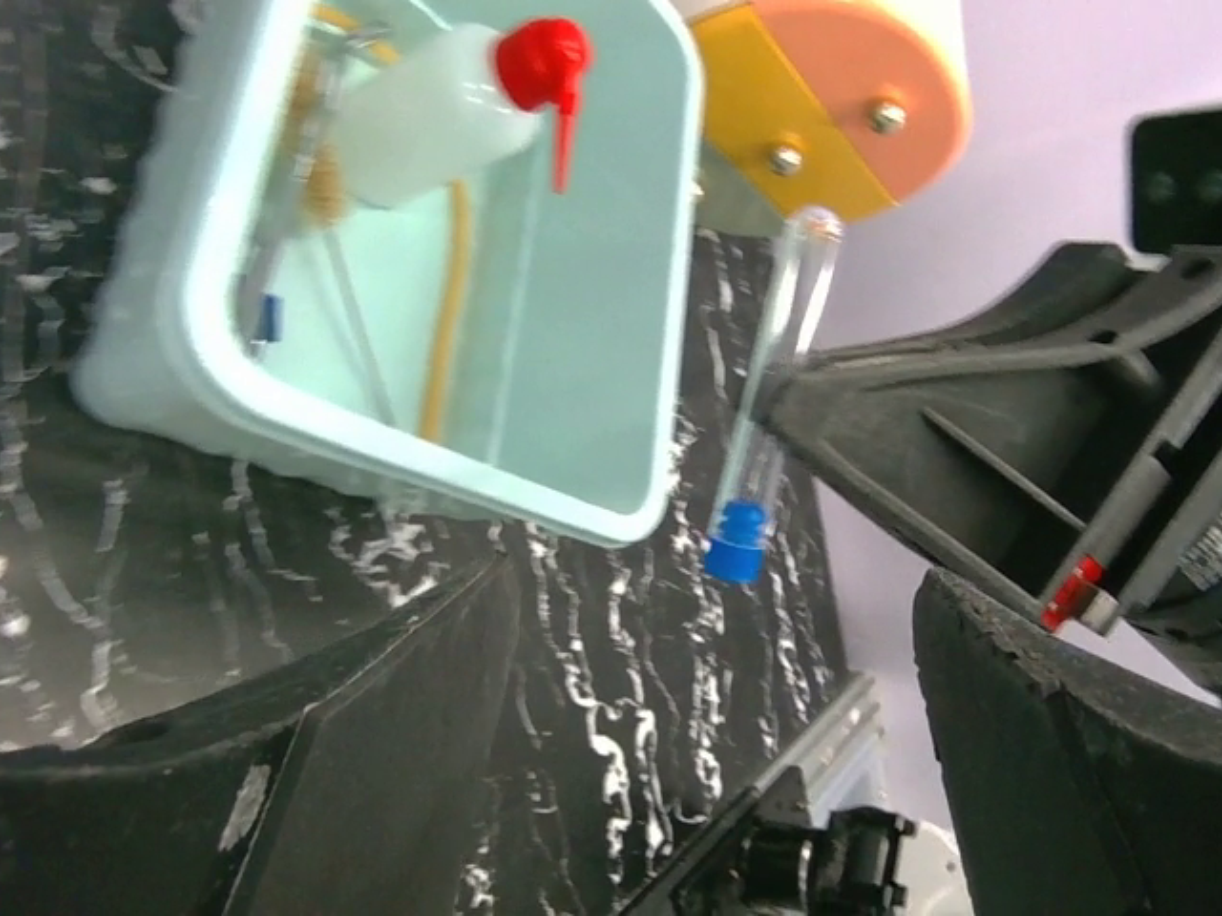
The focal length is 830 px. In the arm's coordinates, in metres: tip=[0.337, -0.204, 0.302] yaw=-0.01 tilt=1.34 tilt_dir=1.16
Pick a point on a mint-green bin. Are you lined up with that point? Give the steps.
Mint-green bin: at (547, 457)
Spot straight below the gripper: (40, 609)
Gap right in the picture ≈ 0.170 m
Gap up in the picture ≈ 0.082 m
Picture right, in the arm's axes = (cos(yaw), sin(yaw)) = (cos(-0.01), sin(-0.01)) = (1.000, -0.010)
Picture up, in the arm's axes = (-sin(yaw), cos(yaw)) = (0.010, 1.000)
Move = gap right × picture right + gap up × picture up = 0.170 × (1.000, -0.010) + 0.082 × (0.010, 1.000) = (0.171, 0.080) m
Target = tip + move = (0.337, -0.204) + (0.171, 0.080) = (0.508, -0.124) m
Distance to move = √(0.171² + 0.080²) = 0.189 m
Lined up (within 0.02 m)? 0.189 ≥ 0.02, so no
